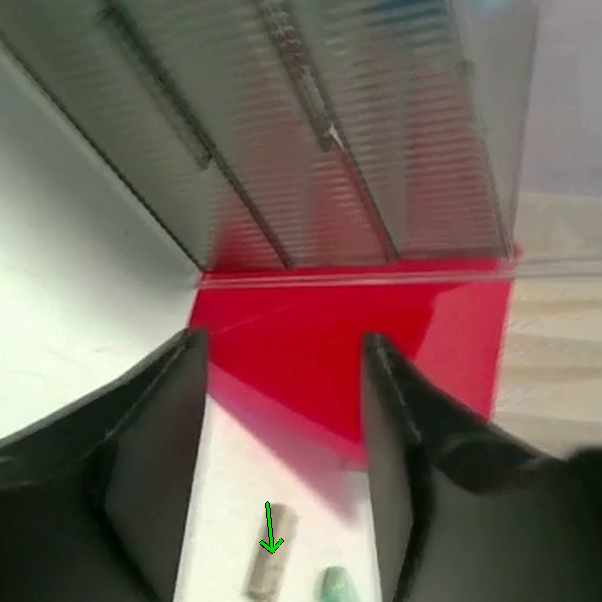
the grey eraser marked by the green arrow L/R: left
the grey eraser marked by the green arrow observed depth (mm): 390
